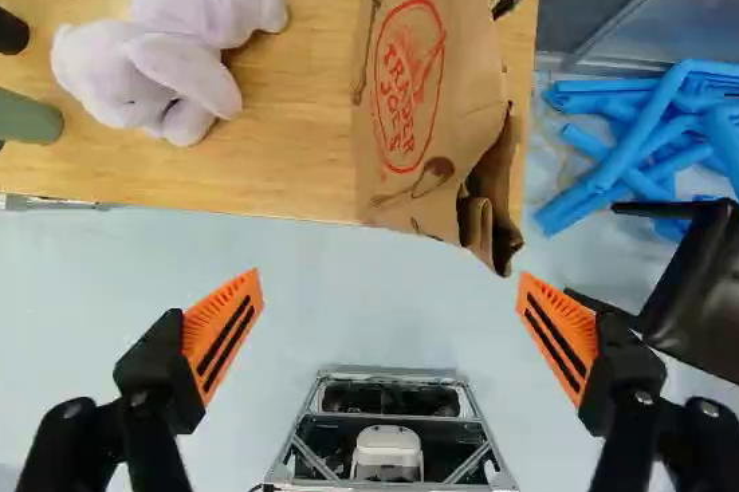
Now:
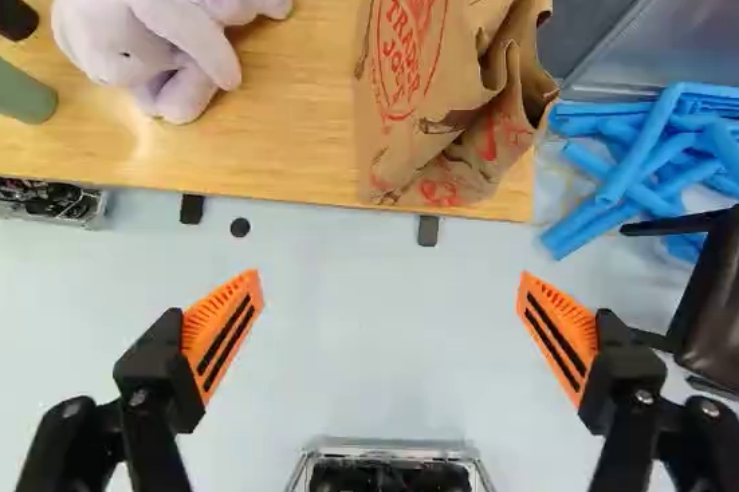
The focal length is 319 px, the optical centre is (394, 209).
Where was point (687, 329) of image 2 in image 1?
[659, 312]
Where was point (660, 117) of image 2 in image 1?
[663, 98]
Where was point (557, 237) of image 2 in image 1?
[550, 215]
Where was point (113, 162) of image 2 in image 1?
[123, 180]
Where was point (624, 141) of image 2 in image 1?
[624, 121]
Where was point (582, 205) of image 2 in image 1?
[576, 186]
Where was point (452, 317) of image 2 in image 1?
[447, 288]
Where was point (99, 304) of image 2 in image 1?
[119, 278]
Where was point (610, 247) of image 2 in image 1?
[602, 223]
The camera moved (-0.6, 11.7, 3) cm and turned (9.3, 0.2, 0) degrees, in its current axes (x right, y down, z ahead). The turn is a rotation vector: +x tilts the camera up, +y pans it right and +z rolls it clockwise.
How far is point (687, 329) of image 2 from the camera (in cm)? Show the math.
Same point in image 1: (659, 312)
Lens distortion: small
Without the rotation = (659, 312) rotated by (-9.3, -0.2, 0) degrees = (675, 372)
Shift in y = 372 - 329 = 43 px
Pixels from centre = 372 - 209 = 163 px
Depth = (focal length * move down - pixels from centre * move ahead) / shift = (319 * 11.7 - 163 * 3) / 43 = (3732.3 - 489) / 43 = 3243.3 / 43 = 75.4 cm
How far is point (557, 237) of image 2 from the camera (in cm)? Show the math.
Same point in image 1: (550, 215)
Lens distortion: small
Without the rotation = (550, 215) rotated by (-9.3, -0.2, 0) degrees = (551, 267)
Shift in y = 267 - 237 = 30 px
Pixels from centre = 267 - 209 = 58 px
Depth = (focal length * move down - pixels from centre * move ahead) / shift = (319 * 11.7 - 58 * 3) / 30 = (3732.3 - 174) / 30 = 3558.3 / 30 = 118.6 cm
